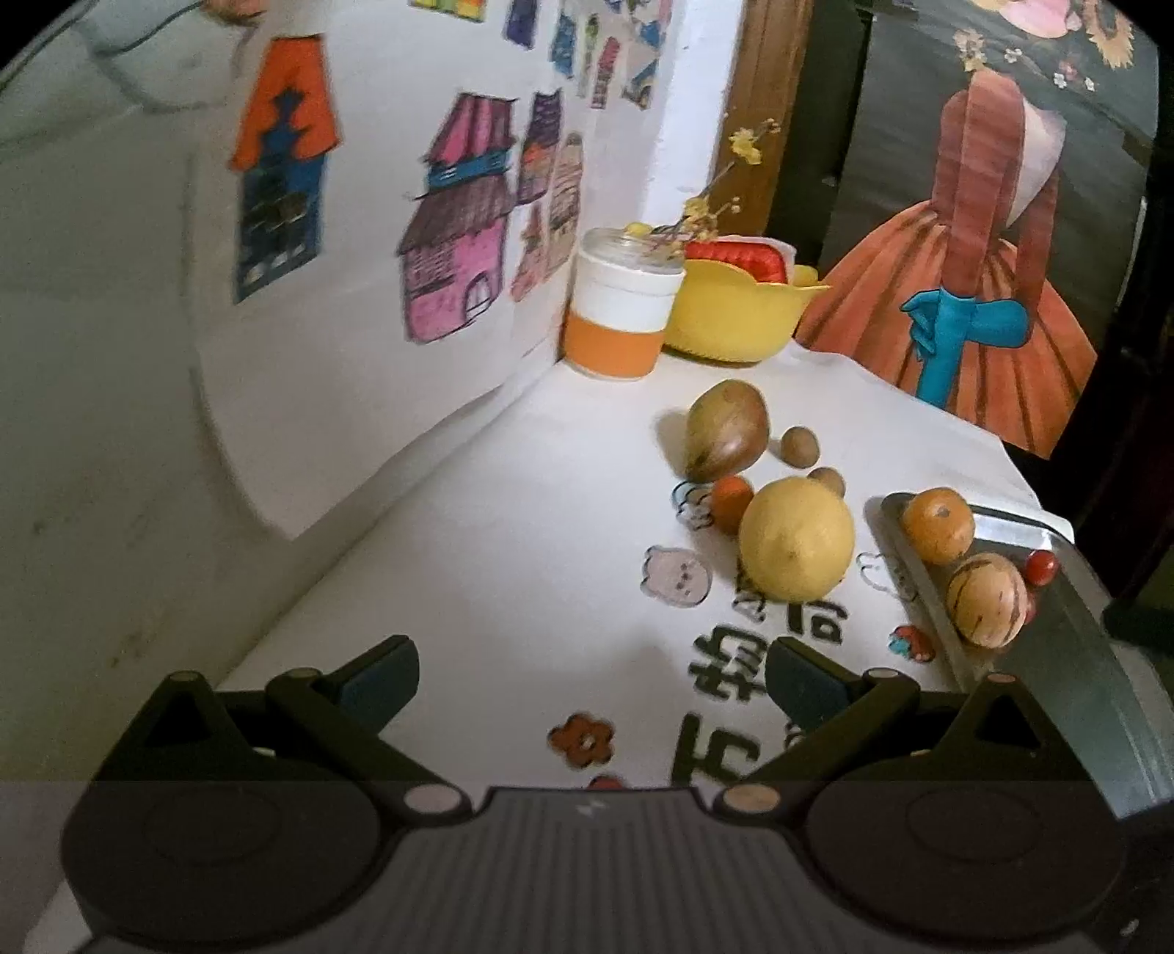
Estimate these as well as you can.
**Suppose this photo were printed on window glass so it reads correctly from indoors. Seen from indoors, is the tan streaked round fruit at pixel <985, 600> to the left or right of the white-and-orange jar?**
Right.

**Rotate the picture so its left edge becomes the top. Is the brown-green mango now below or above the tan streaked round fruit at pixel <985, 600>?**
Above.

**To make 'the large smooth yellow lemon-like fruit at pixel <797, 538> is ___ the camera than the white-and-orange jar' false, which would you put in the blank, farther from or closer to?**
Farther from.

